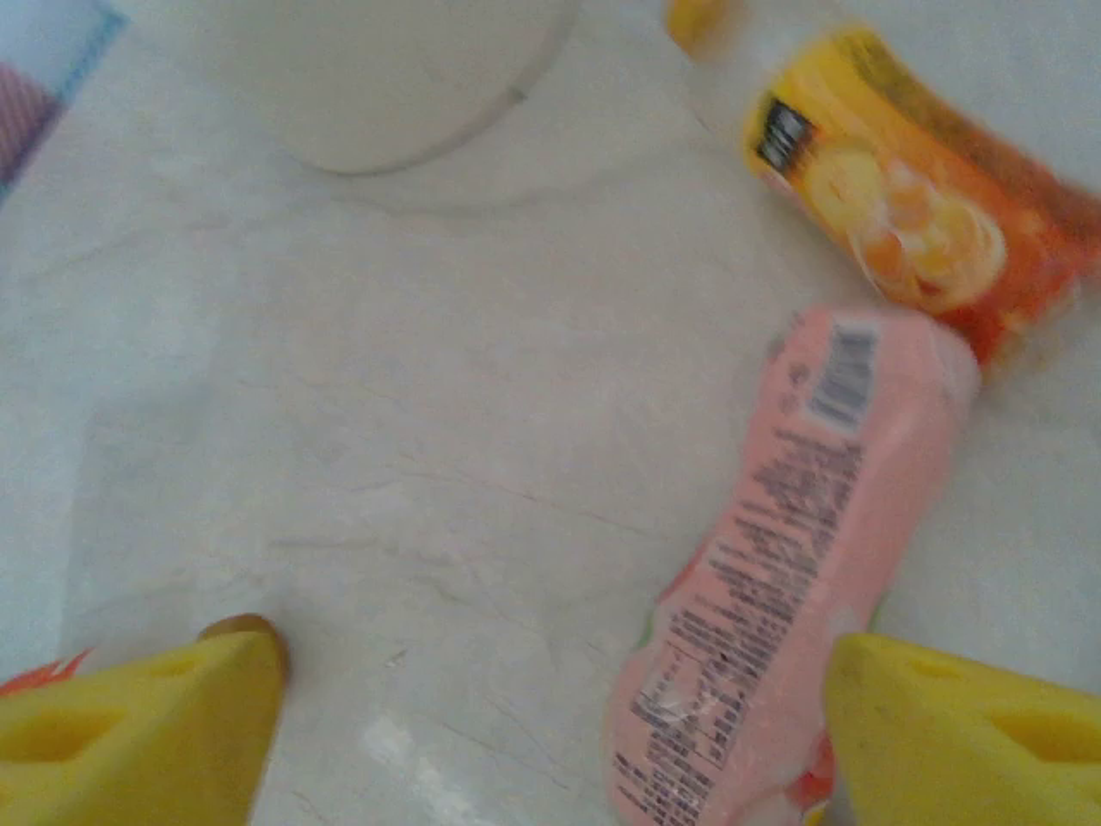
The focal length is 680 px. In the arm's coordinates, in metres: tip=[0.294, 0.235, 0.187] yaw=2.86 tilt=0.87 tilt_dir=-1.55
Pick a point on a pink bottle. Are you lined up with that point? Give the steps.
Pink bottle: pixel (716, 740)
Spot straight below the gripper: (682, 668)
Offset right in the image ≈ 0.008 m
Offset up in the image ≈ -0.018 m
Image right, in the arm's axes = (cos(yaw), sin(yaw)) = (cos(2.86), sin(2.86)) = (-0.961, 0.278)
Image up, in the arm's axes = (-sin(yaw), cos(yaw)) = (-0.278, -0.961)
Move = offset right × image right + offset up × image up = 0.008 × (-0.961, 0.278) + (-0.018) × (-0.278, -0.961) = (-0.003, 0.020) m
Goal = tip + move = (0.294, 0.235) + (-0.003, 0.020) = (0.291, 0.255) m
Length of the move = √((-0.003)² + 0.020²) = 0.02022 m
Lined up (within 0.02 m)? 0.02022 ≥ 0.02, so no
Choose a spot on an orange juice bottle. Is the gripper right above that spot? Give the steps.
Orange juice bottle: pixel (953, 222)
Spot straight below the gripper: (682, 668)
Offset right in the image ≈ 0.093 m
Offset up in the image ≈ 0.126 m
Image right, in the arm's axes = (cos(yaw), sin(yaw)) = (cos(2.86), sin(2.86)) = (-0.961, 0.278)
Image up, in the arm's axes = (-sin(yaw), cos(yaw)) = (-0.278, -0.961)
Move = offset right × image right + offset up × image up = 0.093 × (-0.961, 0.278) + 0.126 × (-0.278, -0.961) = (-0.124, -0.095) m
Goal = tip + move = (0.294, 0.235) + (-0.124, -0.095) = (0.170, 0.140) m
Length of the move = √((-0.124)² + (-0.095)²) = 0.156 m
Lined up (within 0.02 m)? 0.156 ≥ 0.02, so no
